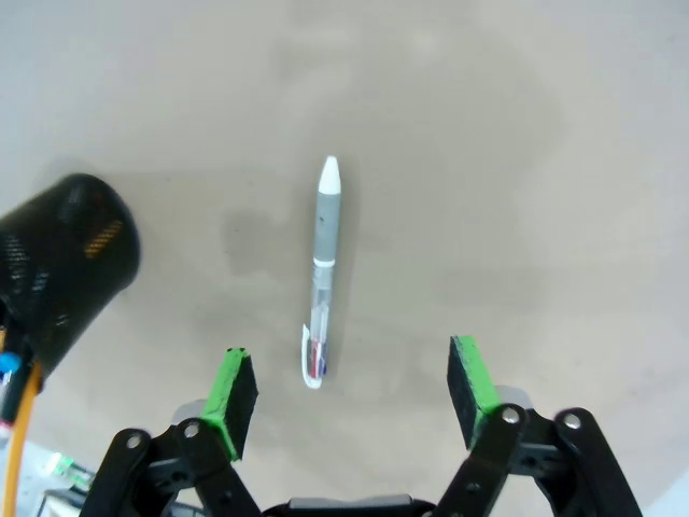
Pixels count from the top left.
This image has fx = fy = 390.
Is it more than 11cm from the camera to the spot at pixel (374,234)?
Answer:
yes
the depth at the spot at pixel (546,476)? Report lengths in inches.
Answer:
3.4
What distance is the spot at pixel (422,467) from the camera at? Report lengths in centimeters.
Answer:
28.8
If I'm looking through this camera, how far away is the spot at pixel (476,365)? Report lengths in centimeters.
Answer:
11.7
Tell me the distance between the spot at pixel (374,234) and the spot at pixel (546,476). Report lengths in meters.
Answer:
0.136
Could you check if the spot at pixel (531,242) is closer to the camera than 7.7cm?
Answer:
no
